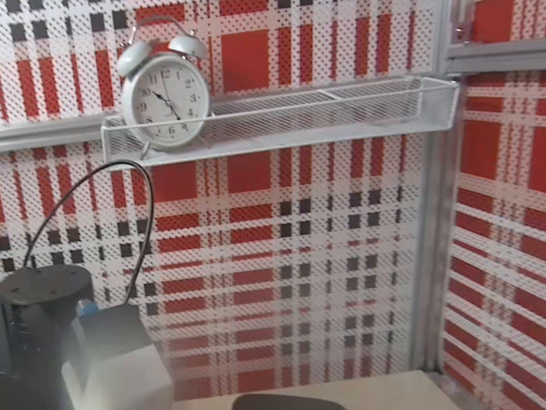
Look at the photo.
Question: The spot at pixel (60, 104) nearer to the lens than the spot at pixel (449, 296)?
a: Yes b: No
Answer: a: Yes

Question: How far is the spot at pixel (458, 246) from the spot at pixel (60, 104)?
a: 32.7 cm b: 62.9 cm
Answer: b: 62.9 cm

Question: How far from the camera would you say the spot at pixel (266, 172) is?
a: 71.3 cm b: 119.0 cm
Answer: a: 71.3 cm

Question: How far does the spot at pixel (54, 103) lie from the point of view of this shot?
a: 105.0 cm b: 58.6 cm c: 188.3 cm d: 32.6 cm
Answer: b: 58.6 cm

